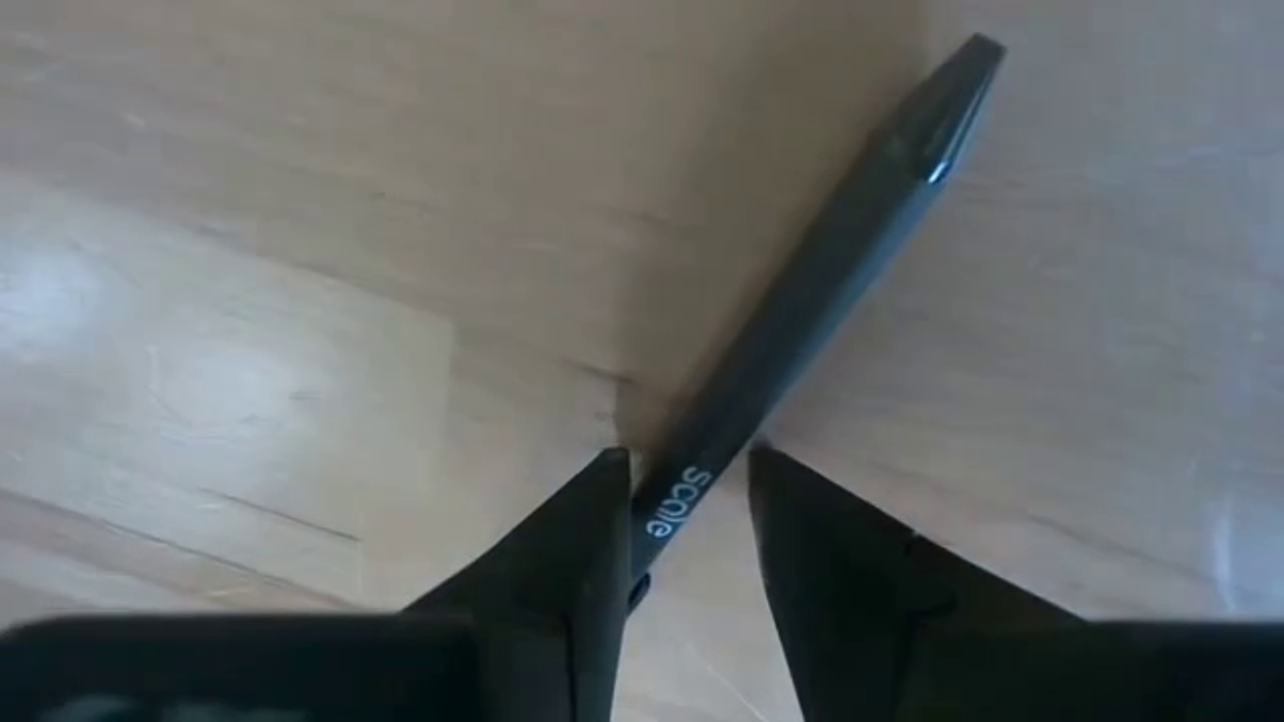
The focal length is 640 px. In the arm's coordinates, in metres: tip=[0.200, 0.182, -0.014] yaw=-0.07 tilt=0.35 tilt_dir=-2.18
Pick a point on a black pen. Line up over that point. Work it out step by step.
Black pen: pixel (889, 189)
Going straight down, the gripper lands at: (703, 466)
Offset right in the image ≈ 0.019 m
Offset up in the image ≈ 0.051 m
Image right, in the arm's axes = (cos(yaw), sin(yaw)) = (cos(-0.07), sin(-0.07)) = (0.998, -0.070)
Image up, in the arm's axes = (-sin(yaw), cos(yaw)) = (0.070, 0.998)
Move = offset right × image right + offset up × image up = 0.019 × (0.998, -0.070) + 0.051 × (0.070, 0.998) = (0.023, 0.050) m
Target = tip + move = (0.200, 0.182) + (0.023, 0.050) = (0.223, 0.232) m
Distance to move = √(0.023² + 0.050²) = 0.055 m
Lined up to begin with (within 0.02 m)? 0.055 ≥ 0.02, so no
